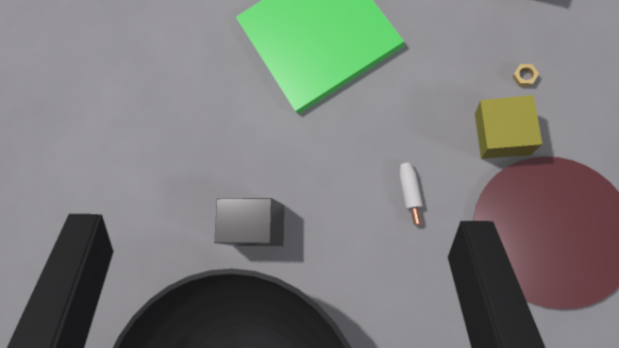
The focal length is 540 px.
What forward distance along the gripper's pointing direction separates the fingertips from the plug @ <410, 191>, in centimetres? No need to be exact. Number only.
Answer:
15
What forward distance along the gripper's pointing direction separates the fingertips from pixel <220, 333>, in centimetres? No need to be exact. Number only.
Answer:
10
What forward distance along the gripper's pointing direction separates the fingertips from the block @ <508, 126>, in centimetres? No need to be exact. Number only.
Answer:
16
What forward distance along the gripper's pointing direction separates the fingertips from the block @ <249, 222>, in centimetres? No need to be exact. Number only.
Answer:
13
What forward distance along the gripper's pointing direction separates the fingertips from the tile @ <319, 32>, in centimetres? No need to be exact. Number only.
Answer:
26
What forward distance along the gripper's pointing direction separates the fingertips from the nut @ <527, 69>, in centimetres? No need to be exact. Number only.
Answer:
21
